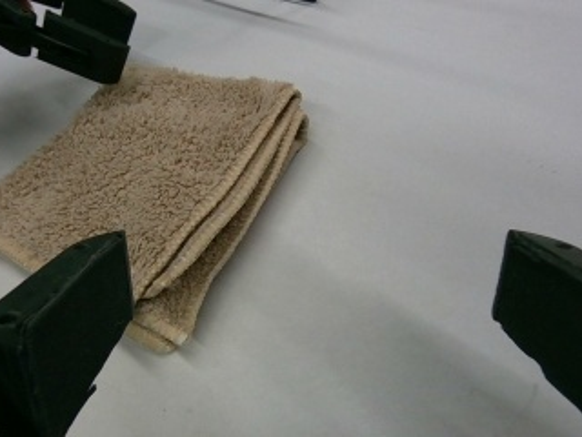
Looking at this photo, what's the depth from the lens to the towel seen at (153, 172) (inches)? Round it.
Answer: Roughly 7 in
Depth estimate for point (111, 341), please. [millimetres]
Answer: Roughly 78 mm
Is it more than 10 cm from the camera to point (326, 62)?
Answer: Yes
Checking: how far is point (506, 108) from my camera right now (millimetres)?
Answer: Roughly 183 mm
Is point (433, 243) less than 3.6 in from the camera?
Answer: No
